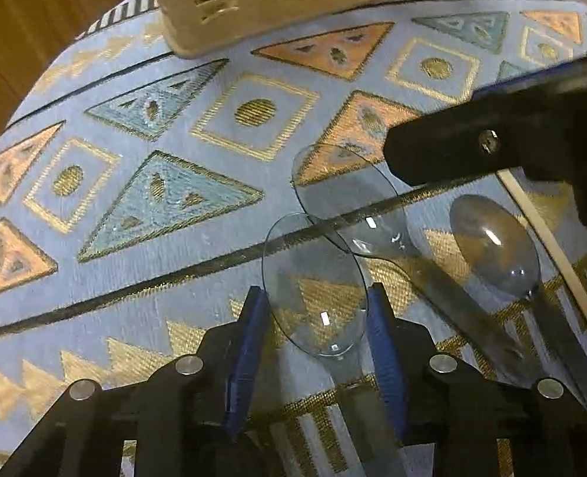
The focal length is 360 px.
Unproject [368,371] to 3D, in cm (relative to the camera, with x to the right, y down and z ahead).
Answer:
(2.6, 4.8, 12.2)

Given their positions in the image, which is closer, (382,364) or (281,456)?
(382,364)

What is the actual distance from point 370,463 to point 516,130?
0.380 feet

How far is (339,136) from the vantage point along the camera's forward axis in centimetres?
15.7

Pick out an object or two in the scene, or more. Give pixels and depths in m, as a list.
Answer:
- patterned cloth [112,288]: 0.138 m

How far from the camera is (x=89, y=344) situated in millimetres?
130

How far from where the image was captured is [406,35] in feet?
0.59

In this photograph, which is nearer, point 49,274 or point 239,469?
point 239,469

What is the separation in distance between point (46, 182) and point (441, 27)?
24.7cm

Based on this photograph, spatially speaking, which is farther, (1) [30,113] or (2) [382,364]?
(1) [30,113]

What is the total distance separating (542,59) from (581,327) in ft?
0.56

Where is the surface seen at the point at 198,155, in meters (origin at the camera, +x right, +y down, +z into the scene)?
(-0.043, -0.037, 0.157)

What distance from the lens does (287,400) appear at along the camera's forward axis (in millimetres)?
120

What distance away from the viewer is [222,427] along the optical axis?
6.8 cm

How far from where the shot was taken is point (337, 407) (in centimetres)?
11.9

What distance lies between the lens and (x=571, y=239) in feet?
0.44

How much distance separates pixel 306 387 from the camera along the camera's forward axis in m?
0.12

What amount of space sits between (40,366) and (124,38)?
0.20 metres
